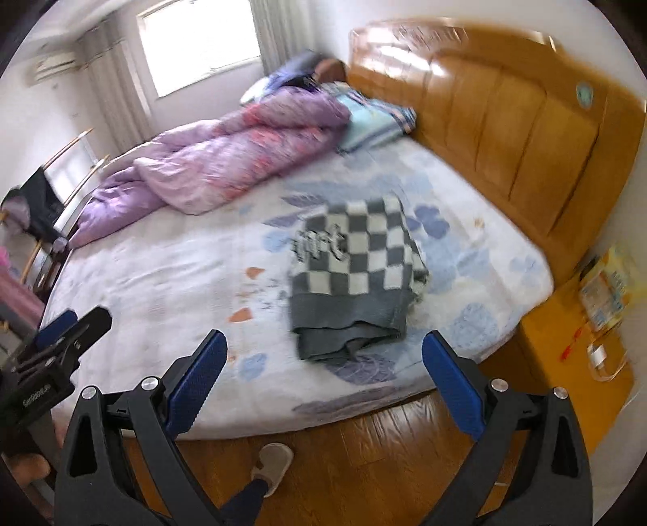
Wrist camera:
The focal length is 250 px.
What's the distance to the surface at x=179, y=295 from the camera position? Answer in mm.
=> 510
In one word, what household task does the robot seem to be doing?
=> Folding
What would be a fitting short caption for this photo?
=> Robot grippers facing a checkered garment
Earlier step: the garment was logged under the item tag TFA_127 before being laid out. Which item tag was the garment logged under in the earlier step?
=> The garment was logged under the tag TFA_127.
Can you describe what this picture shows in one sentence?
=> Black and blue robot grippers reach toward a bed with a floral sheet, a checkered garment lying on it, a bunched purple quilt and a wooden headboard.
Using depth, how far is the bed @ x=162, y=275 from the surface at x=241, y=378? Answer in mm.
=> 378
